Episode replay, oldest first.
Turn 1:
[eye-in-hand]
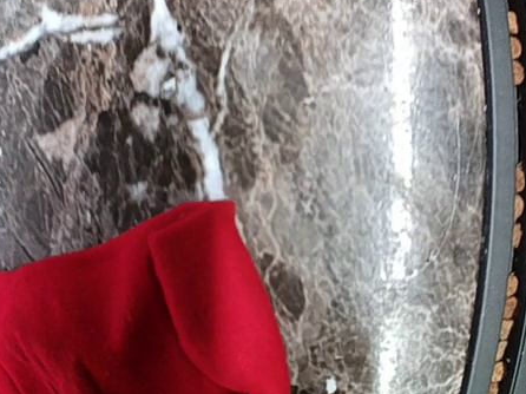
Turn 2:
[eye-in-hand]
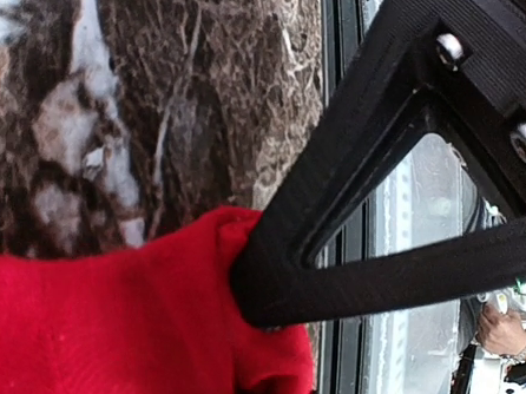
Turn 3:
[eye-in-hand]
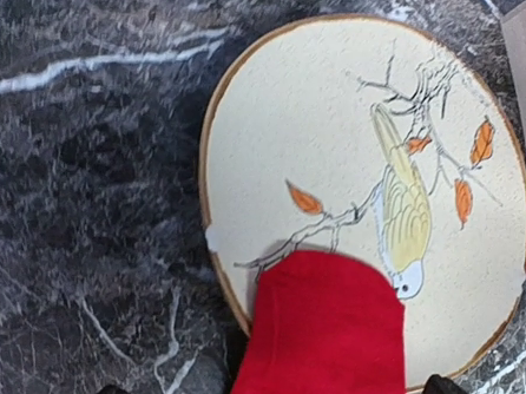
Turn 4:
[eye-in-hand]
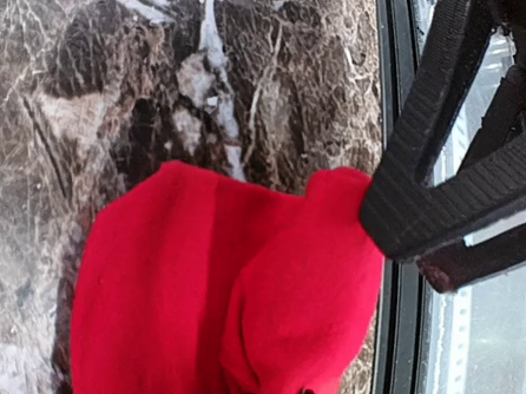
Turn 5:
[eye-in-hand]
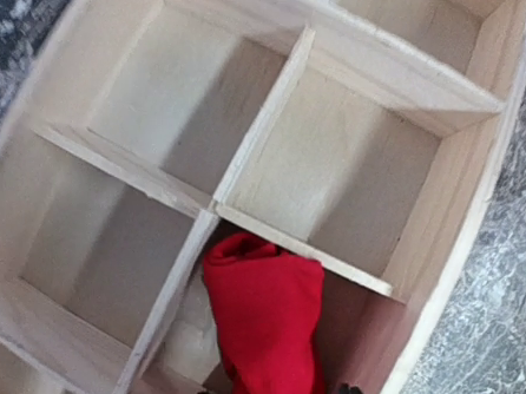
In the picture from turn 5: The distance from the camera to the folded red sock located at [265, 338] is 12.8 centimeters.
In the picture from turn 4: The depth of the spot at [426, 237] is 7.4 centimeters.
